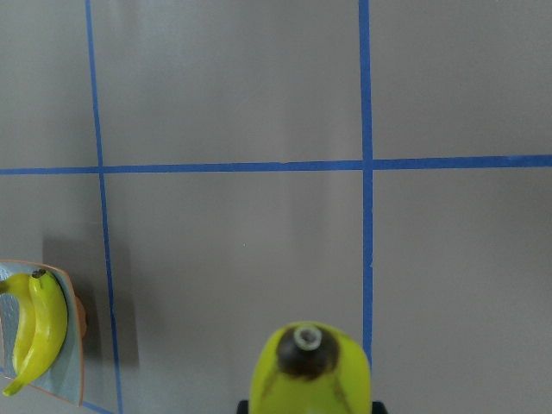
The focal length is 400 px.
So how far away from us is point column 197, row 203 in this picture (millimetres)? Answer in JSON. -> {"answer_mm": 514}
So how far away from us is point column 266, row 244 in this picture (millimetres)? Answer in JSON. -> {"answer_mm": 471}
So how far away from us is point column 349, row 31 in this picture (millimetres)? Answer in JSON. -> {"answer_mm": 395}
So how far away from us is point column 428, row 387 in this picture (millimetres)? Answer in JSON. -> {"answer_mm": 400}
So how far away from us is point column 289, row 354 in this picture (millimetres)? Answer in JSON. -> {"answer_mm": 131}
